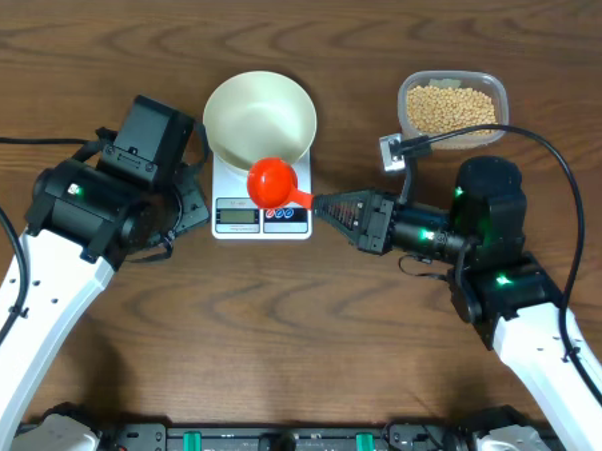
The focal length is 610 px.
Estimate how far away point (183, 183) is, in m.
0.622
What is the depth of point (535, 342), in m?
0.523
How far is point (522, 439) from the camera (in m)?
0.644
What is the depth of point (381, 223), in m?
0.684
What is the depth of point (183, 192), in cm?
62.3
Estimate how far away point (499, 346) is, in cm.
56.3
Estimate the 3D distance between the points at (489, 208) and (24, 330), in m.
0.412
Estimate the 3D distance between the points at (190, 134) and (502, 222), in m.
0.301
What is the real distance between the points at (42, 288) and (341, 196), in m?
0.387
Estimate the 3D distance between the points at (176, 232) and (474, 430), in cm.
39.8
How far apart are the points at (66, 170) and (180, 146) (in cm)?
11.1
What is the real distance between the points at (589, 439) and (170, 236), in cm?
39.9
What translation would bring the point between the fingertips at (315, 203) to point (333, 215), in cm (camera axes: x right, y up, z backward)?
1.8, -1.4, 1.7
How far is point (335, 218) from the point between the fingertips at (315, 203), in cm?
3.3
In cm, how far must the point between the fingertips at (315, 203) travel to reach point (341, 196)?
3.5
